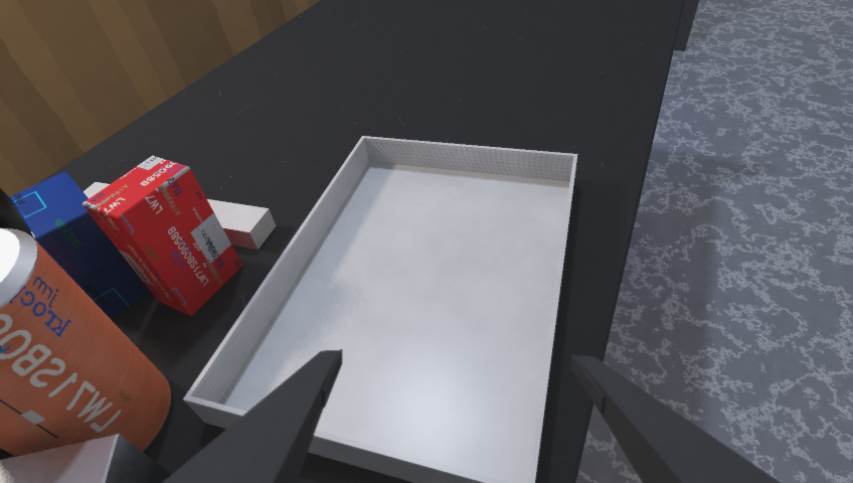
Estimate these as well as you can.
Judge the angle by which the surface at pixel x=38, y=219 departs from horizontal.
Around 0°

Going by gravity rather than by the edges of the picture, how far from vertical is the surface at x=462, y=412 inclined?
Around 90°

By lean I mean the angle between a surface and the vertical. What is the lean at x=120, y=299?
Around 0°

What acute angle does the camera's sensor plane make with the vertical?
Around 45°

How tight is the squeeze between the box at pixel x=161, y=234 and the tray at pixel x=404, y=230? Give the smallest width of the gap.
Around 44 millimetres

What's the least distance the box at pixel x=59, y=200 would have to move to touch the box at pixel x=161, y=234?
Around 9 millimetres

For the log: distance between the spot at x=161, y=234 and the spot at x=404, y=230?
Around 156 millimetres

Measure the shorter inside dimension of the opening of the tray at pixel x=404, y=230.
Around 170 millimetres

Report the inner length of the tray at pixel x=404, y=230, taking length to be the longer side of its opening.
Around 238 millimetres

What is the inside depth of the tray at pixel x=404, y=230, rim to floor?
Around 24 millimetres

